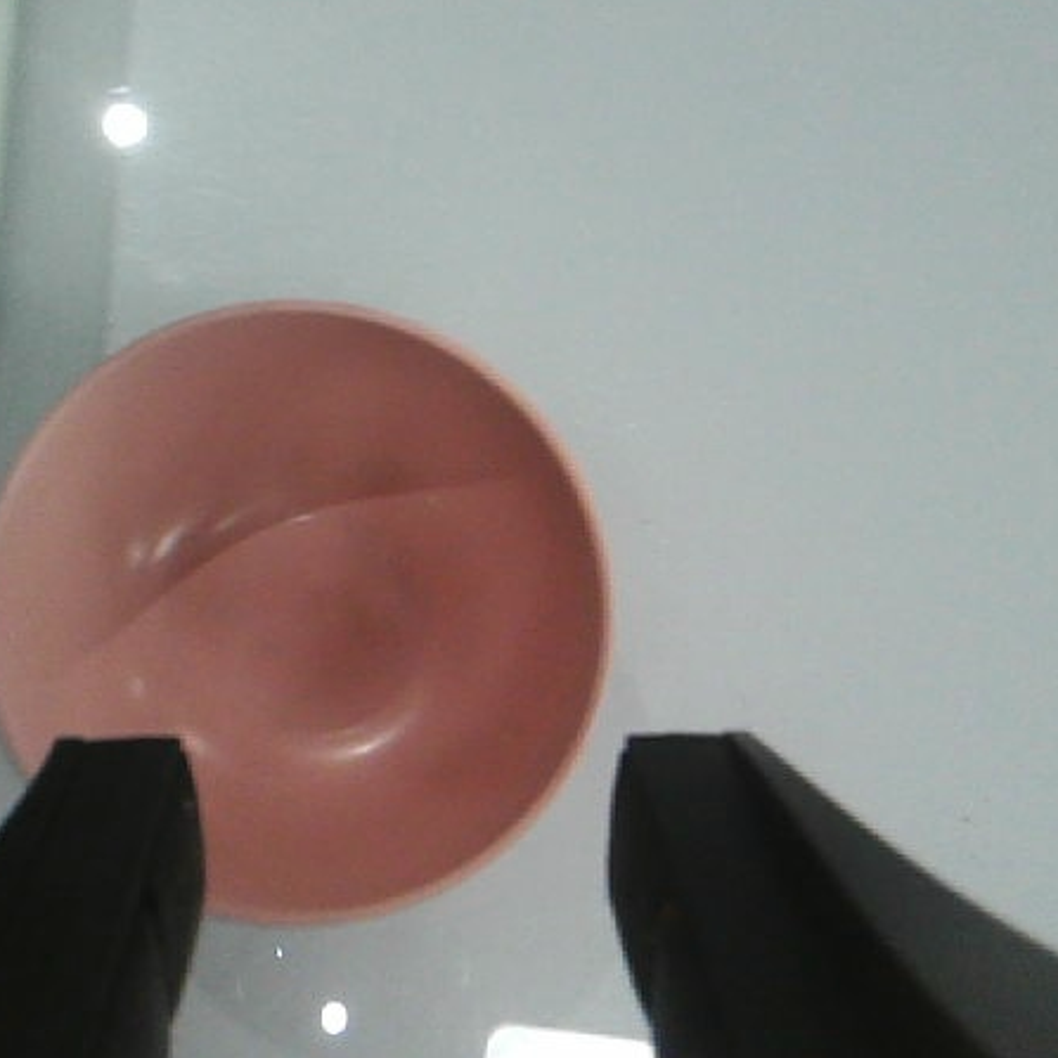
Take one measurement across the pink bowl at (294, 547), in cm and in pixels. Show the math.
True size ≈ 13.0 cm
Edge pixels: (49, 415), (549, 790)
Size in pixels = √((549 − 49)² + (790 − 415)²) = 625 px
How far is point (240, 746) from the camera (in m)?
0.277
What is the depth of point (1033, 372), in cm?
31.0
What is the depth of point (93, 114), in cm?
32.4
